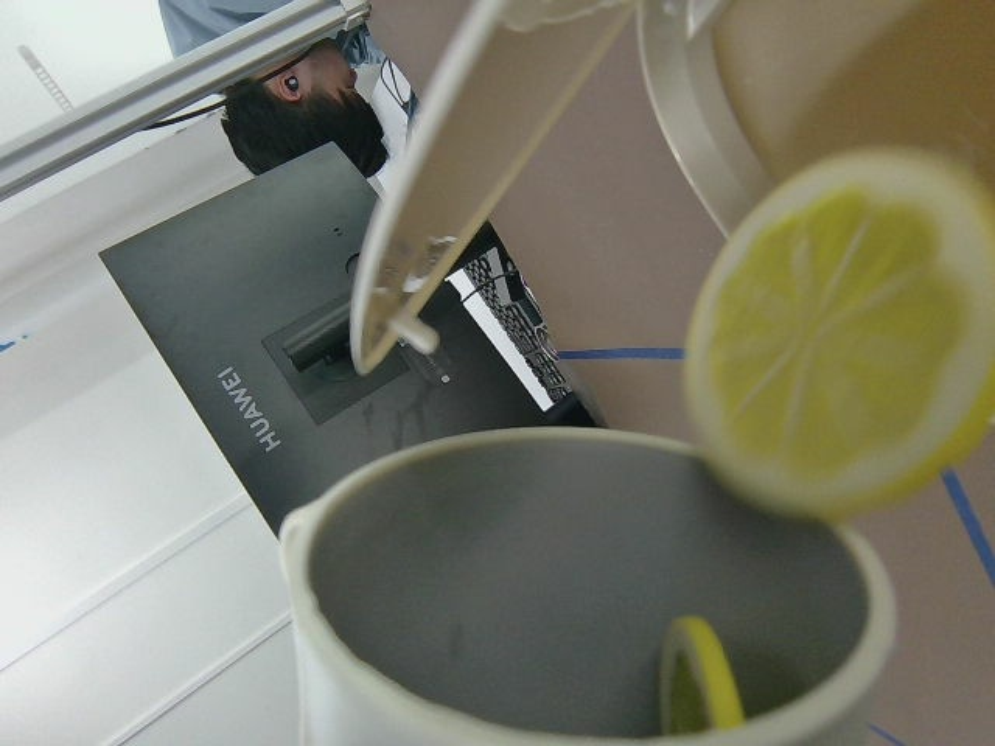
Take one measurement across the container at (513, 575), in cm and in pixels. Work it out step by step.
Actual size ≈ 9.5 cm
Edges: (288, 586), (891, 586)
Size in the image = 891 − 288 = 603 px
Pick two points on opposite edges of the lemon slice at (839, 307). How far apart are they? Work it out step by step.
Actual size ≈ 6.8 cm
Edges: (839, 156), (839, 519)
Size in the image = 519 − 156 = 363 px
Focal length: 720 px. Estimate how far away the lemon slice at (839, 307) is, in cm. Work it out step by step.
Depth = focal length × actual size ÷ size in the image = 720 × 6.8 ÷ 363 = 13.5 cm
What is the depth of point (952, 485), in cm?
37.5
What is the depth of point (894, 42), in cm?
17.2
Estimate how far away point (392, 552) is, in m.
0.14
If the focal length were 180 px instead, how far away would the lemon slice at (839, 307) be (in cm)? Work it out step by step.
Depth = focal length × actual size ÷ size in the image = 180 × 6.8 ÷ 363 = 3.4 cm
